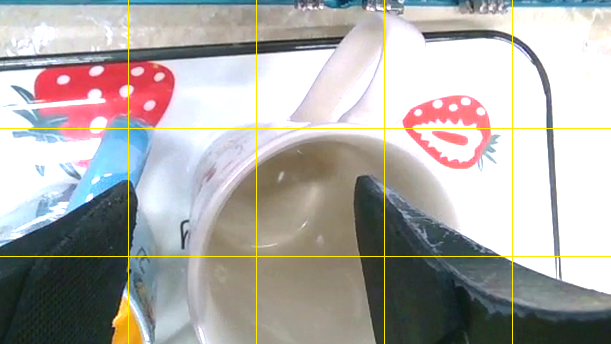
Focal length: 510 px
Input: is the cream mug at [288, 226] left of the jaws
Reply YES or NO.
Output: NO.
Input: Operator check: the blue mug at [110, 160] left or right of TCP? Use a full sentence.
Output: Relative to the end effector, the blue mug at [110, 160] falls on the left.
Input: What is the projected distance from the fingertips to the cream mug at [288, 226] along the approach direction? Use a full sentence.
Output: The approach-axis offset between the TCP and the cream mug at [288, 226] is 2 inches.
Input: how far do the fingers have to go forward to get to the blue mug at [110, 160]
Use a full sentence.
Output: The forward offset of the blue mug at [110, 160] from the gripper's fingertips along the approach axis is 1 inch.
